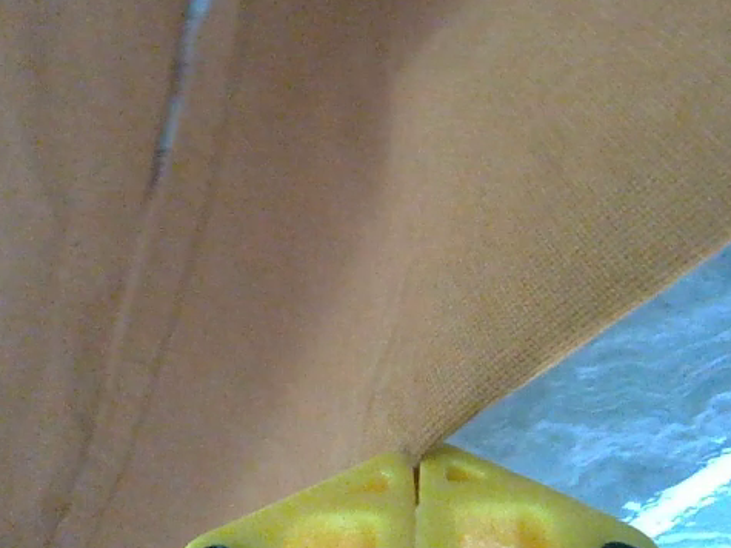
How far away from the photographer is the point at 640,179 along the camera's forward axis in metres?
0.122

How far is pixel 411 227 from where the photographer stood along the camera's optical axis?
171 mm

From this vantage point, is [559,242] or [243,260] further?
[243,260]

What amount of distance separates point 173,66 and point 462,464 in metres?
0.181

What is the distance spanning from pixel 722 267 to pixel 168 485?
0.250 metres

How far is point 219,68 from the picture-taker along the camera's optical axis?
198 millimetres

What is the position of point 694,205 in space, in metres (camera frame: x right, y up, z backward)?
(0.067, 0.014, -0.118)

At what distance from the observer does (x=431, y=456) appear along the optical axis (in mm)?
86

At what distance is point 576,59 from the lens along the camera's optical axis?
13.6 cm

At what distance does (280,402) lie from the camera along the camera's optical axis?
0.234m

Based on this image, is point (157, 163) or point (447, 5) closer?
point (447, 5)

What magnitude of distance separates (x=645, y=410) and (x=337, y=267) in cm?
10.2

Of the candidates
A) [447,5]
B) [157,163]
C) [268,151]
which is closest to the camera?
[447,5]

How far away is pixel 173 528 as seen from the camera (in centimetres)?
29.0

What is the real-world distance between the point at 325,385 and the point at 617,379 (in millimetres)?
100

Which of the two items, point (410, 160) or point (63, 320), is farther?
point (63, 320)

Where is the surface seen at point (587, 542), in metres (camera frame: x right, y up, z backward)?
(0.023, -0.028, -0.062)

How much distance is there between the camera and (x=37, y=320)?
0.991ft

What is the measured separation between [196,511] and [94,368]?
8.0 cm

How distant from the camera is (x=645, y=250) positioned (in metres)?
0.117

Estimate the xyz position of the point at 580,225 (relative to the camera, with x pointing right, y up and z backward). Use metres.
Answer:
(0.045, 0.010, -0.123)

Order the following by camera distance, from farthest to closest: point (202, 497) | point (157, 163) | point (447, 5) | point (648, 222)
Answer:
point (202, 497) → point (157, 163) → point (447, 5) → point (648, 222)

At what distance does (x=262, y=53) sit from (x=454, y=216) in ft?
0.277
